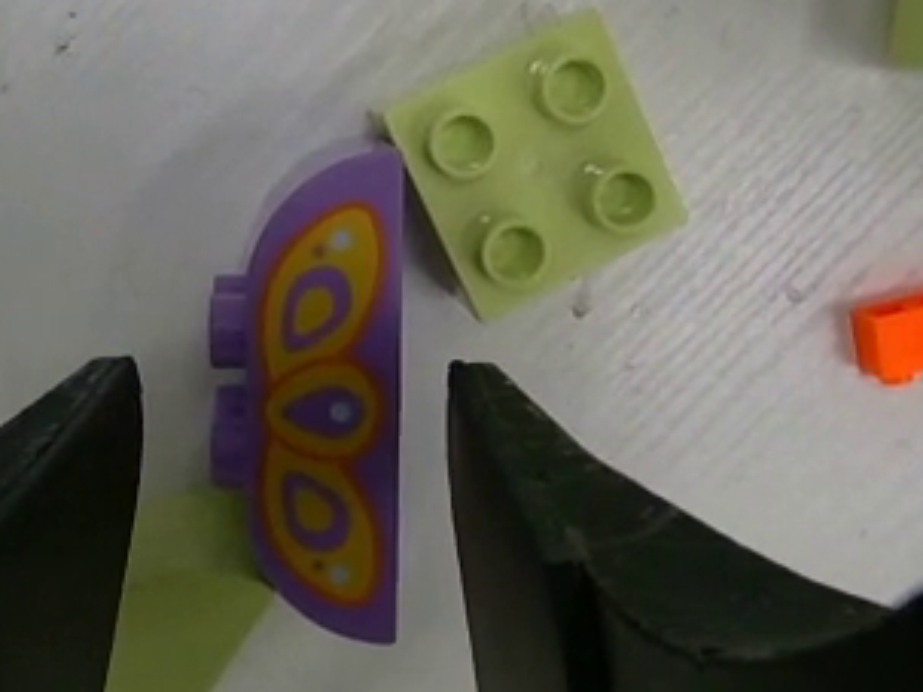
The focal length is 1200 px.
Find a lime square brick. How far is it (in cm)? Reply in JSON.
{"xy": [543, 181], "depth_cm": 15.7}
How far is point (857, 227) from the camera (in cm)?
18.0
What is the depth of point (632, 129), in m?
0.156
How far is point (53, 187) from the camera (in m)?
0.171
